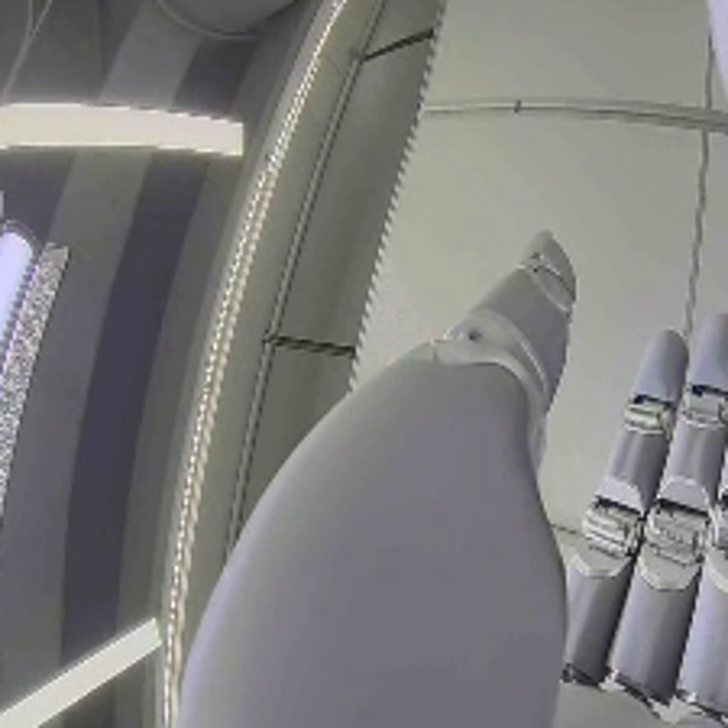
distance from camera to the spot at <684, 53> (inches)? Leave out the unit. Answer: 32.5
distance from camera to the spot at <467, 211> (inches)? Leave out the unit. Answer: 46.8
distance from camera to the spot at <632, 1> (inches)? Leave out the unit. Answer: 37.2
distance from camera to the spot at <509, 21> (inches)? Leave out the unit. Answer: 48.2
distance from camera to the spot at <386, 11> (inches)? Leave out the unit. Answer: 79.7
